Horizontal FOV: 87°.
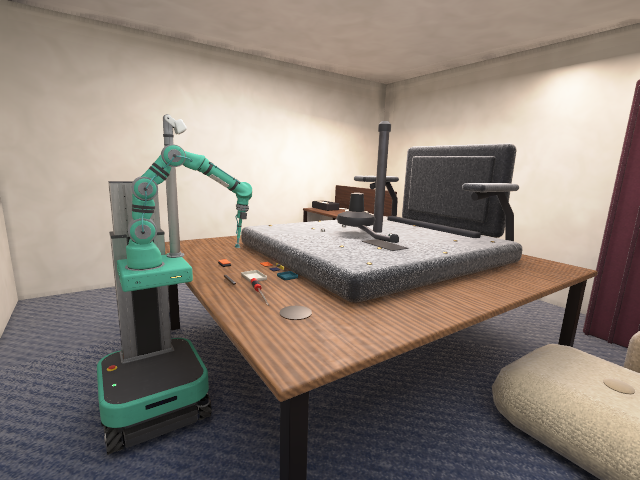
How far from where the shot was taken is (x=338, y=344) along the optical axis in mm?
1229

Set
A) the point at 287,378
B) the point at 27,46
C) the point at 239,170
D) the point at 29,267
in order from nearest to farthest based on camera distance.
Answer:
the point at 287,378 < the point at 27,46 < the point at 29,267 < the point at 239,170

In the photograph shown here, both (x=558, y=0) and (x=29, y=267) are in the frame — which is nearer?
(x=558, y=0)

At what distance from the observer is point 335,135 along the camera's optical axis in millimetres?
4880

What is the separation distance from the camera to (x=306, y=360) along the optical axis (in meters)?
1.122

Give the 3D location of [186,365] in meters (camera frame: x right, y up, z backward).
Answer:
(-0.728, -0.685, -1.853)

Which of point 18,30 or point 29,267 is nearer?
point 18,30

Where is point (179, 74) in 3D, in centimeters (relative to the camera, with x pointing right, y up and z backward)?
(-149.9, 176.6, -362.3)

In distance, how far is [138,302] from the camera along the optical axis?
1839 mm

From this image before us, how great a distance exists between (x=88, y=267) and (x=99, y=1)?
2422mm

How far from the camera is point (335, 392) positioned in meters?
2.073

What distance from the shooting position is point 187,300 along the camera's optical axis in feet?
11.039

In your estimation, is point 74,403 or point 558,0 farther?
point 558,0

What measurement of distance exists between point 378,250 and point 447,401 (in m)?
0.992

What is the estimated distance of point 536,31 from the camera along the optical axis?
3.082 m

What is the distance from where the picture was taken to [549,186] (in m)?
3.502

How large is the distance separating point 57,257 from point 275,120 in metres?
2.813

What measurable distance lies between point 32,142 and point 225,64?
6.718ft

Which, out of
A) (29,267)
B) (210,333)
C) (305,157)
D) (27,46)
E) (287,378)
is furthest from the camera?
(305,157)

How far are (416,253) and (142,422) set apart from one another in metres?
1.639

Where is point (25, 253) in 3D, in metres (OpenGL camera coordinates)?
(-2.775, -0.127, -3.200)

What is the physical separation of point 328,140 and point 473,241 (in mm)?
3010

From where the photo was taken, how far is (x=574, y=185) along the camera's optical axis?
3.321 m
